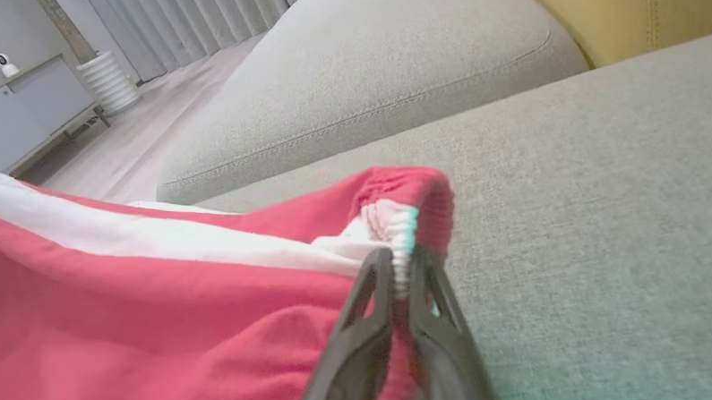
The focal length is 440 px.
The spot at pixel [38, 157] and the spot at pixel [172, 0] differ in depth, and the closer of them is the spot at pixel [38, 157].
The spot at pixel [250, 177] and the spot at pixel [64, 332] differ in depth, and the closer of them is the spot at pixel [64, 332].
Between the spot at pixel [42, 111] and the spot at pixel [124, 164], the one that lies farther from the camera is the spot at pixel [42, 111].
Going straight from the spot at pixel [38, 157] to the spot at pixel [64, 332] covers 2.88 m.
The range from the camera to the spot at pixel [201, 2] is 3.64 m.
